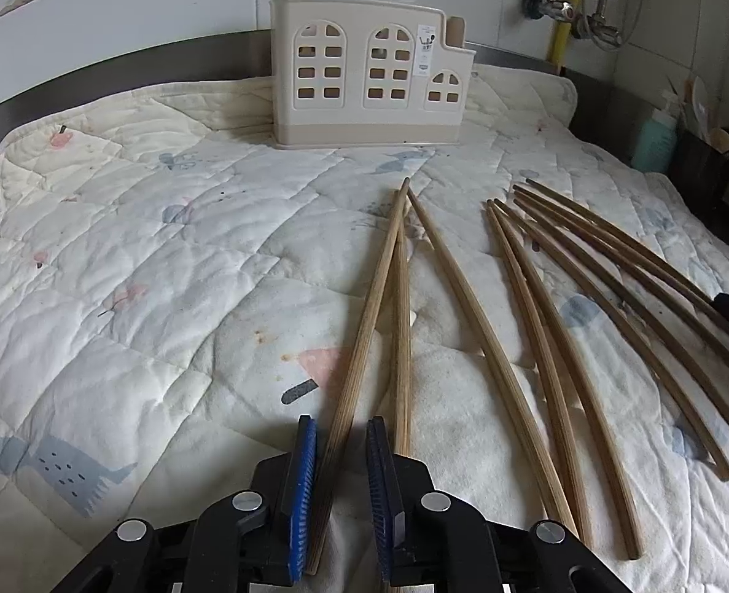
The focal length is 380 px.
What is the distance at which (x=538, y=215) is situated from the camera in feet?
0.83

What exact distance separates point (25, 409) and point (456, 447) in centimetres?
17.9

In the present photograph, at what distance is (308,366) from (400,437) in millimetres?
45

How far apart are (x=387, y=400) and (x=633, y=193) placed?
0.42 meters

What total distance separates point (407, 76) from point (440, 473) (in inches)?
12.75

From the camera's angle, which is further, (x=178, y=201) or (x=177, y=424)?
(x=178, y=201)

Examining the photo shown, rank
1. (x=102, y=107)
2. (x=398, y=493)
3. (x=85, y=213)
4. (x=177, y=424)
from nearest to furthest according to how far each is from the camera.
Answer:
(x=398, y=493) → (x=177, y=424) → (x=85, y=213) → (x=102, y=107)

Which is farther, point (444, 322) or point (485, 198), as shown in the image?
point (485, 198)

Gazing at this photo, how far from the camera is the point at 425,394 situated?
137 mm

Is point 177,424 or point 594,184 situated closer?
point 177,424

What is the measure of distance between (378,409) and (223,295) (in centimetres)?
9.0

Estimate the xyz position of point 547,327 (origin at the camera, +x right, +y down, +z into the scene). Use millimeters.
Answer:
(91, 13, 172)

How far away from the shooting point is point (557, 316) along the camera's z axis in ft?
0.56

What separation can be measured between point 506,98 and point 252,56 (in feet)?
1.11

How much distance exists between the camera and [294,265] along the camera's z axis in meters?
0.19

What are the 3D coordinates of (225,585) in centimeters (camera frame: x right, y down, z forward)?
(-2.3, 4.8, 4.6)

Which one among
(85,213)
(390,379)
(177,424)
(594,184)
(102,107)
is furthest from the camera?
(594,184)

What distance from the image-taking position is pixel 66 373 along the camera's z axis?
12.6 cm

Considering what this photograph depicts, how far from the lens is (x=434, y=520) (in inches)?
2.48

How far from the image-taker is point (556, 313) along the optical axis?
173 mm

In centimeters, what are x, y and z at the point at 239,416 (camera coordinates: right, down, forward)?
(-4.4, 4.2, 12.3)

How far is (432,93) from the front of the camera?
0.33 m

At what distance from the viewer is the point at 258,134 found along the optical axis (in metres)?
0.35
